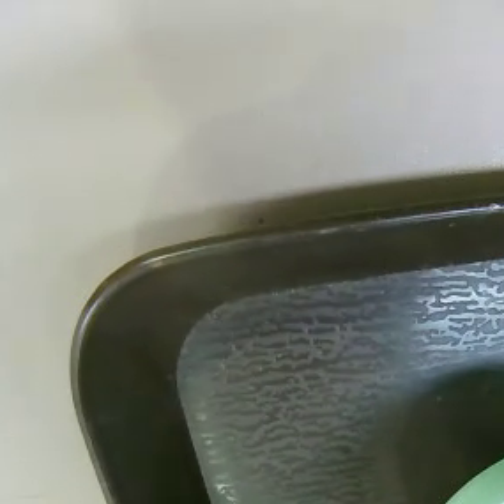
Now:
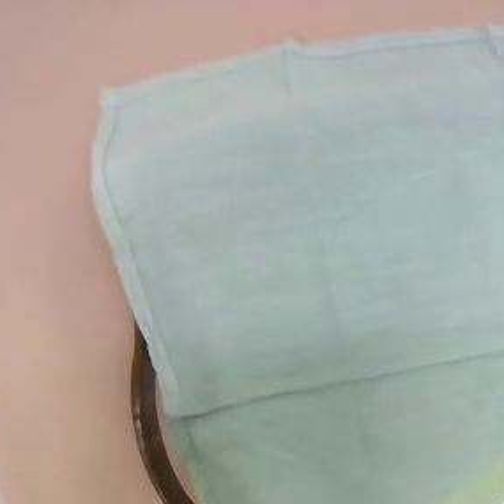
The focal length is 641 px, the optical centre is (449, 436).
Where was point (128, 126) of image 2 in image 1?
[94, 175]
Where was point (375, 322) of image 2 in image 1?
out of view
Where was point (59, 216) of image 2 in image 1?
out of view
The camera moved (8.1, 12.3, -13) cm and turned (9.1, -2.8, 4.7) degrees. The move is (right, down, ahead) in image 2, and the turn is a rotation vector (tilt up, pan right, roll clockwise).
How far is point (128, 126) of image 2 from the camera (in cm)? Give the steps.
Same point in image 1: (94, 175)
Lens distortion: too large to triangulate
Estimated depth ≈ 27.2 cm
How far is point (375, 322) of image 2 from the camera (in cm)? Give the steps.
Same point in image 1: out of view, so can't triangulate
Estimated depth ≈ 32.0 cm
